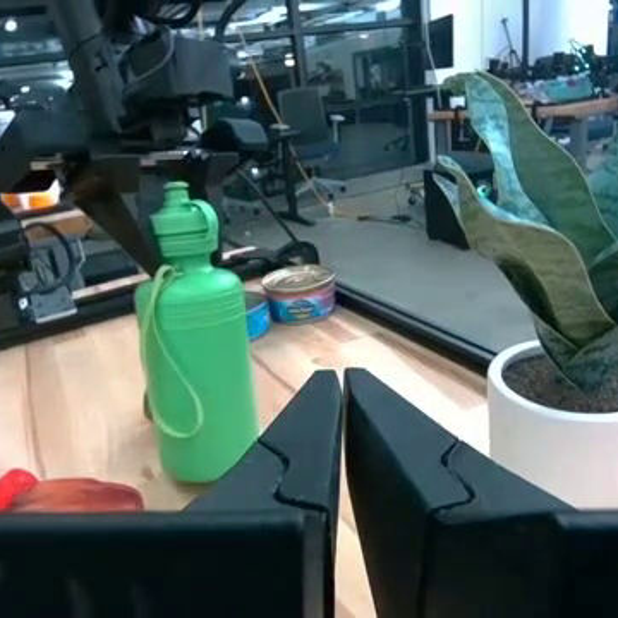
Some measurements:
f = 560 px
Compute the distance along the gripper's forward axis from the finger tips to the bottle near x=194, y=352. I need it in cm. about 21.9 cm
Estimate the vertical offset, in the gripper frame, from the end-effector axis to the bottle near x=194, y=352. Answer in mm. 94 mm down
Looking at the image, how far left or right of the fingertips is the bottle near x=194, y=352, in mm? 75 mm left
